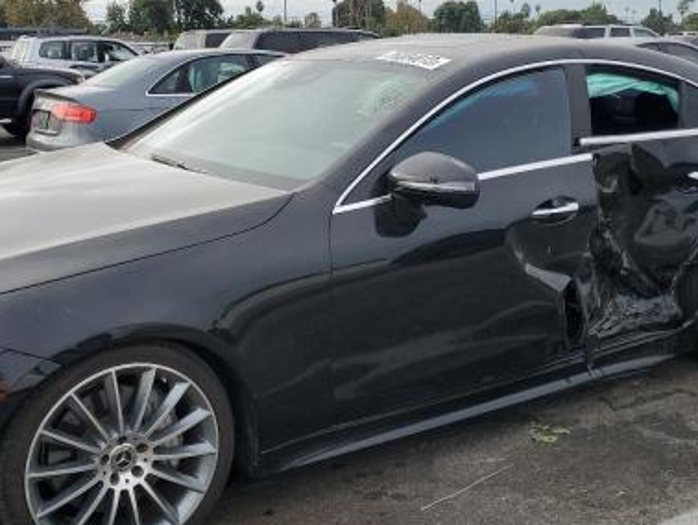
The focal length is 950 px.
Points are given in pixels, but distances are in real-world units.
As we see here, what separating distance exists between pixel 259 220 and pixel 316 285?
11.0 inches

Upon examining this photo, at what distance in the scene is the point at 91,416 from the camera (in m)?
2.74

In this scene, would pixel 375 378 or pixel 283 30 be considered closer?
pixel 375 378

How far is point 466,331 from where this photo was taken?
11.4ft

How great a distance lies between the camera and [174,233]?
295cm

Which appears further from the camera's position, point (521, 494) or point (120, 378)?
point (521, 494)

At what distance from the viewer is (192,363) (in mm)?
2882

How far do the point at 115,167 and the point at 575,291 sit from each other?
1889mm

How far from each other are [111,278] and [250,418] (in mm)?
660

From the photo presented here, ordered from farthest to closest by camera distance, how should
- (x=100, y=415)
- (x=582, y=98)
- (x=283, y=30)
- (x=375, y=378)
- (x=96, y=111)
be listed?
1. (x=283, y=30)
2. (x=96, y=111)
3. (x=582, y=98)
4. (x=375, y=378)
5. (x=100, y=415)

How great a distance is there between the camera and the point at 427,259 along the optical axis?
3.35 meters

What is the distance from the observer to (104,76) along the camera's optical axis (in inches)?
403

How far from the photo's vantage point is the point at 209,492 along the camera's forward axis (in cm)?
300

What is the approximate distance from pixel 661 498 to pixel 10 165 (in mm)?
2966

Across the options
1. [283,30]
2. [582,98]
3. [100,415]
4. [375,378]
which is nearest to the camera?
[100,415]

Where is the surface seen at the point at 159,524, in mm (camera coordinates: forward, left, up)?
(2938, 595, -823)

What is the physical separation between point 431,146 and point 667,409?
168 centimetres

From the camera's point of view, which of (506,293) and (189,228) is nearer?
(189,228)

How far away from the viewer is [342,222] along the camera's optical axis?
10.5 ft

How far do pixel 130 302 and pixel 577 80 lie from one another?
2165 mm

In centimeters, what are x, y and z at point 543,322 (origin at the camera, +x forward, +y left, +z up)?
(372, -75, -23)

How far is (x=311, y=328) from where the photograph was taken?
122 inches

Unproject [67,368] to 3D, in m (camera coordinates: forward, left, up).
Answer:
(2.65, 0.80, -0.30)
